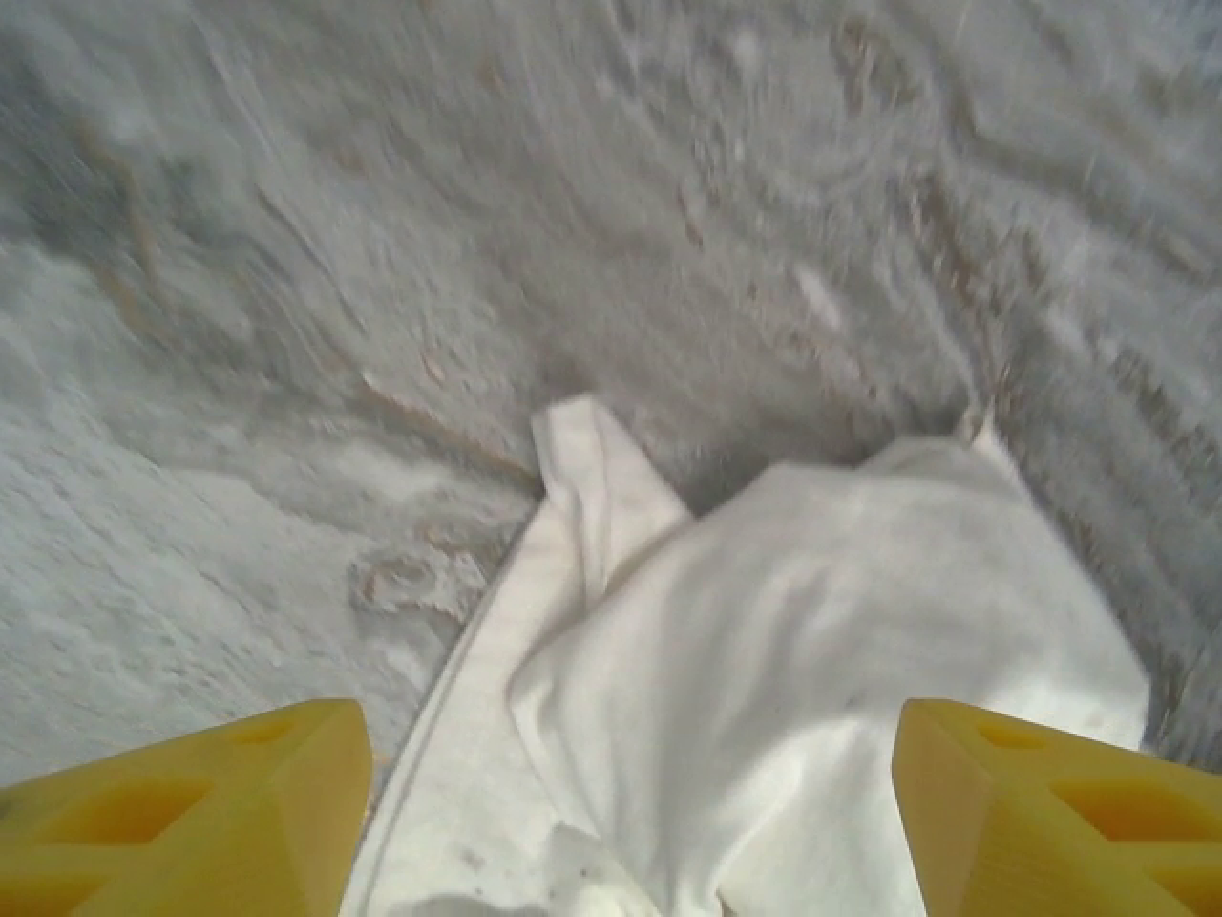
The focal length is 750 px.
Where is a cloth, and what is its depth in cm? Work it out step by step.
Position in the image: (655, 734)
Opposite edges: (454, 657), (1134, 660)
Size in pixels = sqrt((1134 - 454)^2 + (660 - 657)^2) = 680 px
True size: about 23.8 cm
Depth = focal length * true size / size in pixels = 750 * 23.8 / 680 = 26.2 cm
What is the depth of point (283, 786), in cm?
7.3
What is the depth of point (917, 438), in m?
0.339
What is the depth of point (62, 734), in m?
0.214
